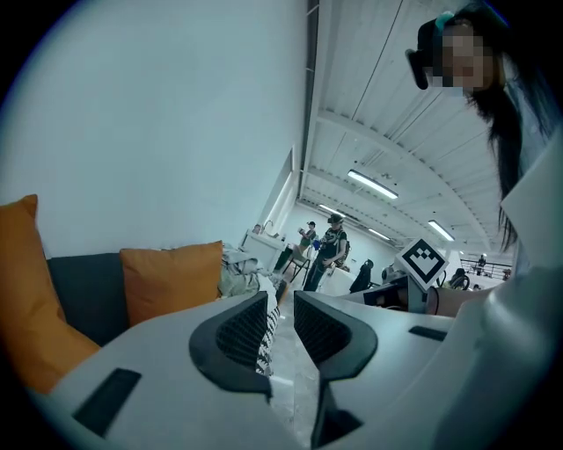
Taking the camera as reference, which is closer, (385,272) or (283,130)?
(385,272)

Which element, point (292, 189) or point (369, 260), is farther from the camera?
point (292, 189)

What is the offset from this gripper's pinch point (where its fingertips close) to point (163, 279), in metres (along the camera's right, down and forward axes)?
(-0.396, 0.120, 0.226)

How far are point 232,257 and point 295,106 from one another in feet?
5.78

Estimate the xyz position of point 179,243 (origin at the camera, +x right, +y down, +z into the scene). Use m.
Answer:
(-0.546, 0.085, 0.616)

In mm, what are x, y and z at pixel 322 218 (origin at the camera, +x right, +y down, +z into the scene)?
(1294, -279, 4073)

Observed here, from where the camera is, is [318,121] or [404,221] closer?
[318,121]

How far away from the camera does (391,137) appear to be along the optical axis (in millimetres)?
1411

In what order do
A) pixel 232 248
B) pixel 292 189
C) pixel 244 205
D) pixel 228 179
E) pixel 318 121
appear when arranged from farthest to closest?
pixel 292 189 → pixel 318 121 → pixel 244 205 → pixel 232 248 → pixel 228 179

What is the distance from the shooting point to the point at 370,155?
6.400 feet

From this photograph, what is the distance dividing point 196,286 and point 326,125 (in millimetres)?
2631

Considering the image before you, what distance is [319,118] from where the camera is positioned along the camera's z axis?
63.20 inches

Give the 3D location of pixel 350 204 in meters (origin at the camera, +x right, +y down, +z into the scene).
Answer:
(2.317, -0.769, 4.127)

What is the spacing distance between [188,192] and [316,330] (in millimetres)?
716

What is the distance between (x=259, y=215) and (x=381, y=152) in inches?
89.79

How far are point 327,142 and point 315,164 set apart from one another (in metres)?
0.93

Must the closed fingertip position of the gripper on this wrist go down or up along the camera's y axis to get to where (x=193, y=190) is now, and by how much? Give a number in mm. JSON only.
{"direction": "up", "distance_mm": 239}

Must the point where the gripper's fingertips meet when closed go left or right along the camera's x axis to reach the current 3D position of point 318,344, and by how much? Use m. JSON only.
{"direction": "right", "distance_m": 0.018}

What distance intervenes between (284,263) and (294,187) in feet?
7.02

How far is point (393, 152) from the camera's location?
1455 millimetres

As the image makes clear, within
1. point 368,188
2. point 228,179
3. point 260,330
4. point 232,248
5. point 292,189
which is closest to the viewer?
point 260,330

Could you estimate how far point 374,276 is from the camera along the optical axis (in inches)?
150.11

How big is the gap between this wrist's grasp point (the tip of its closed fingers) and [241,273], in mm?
875

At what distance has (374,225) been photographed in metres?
4.03

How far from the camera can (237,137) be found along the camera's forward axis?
28.27 inches

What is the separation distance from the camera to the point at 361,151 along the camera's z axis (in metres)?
2.01

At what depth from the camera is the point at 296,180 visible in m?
3.66
